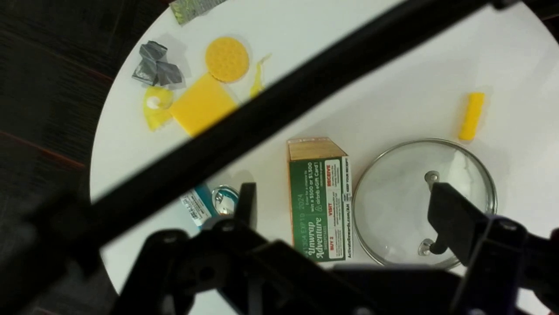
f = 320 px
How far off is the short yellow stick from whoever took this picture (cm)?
35.8 cm.
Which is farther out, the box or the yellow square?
The yellow square.
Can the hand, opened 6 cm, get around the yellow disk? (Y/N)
Y.
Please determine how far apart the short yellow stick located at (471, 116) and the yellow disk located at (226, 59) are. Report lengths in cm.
28.0 cm.
